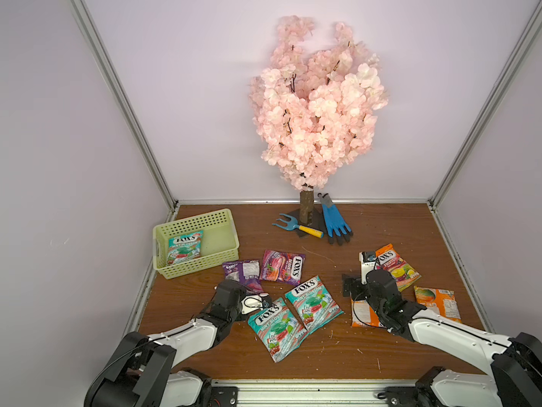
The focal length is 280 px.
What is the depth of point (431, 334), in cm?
56.2
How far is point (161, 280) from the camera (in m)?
0.989
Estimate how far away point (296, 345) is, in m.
0.832
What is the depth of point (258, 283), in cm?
96.6
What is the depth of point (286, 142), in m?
0.722
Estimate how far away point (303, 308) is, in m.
0.900
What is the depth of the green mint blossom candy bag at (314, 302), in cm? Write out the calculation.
Actual span ≈ 14.5 cm
Opposite edges: (303, 283), (325, 322)
Span in the image = sqrt((325 - 303)^2 + (322 - 283)^2) = 45 px
Depth = focal length * actual span / span in the image = 280 * 14.5 / 45 = 90.2 cm
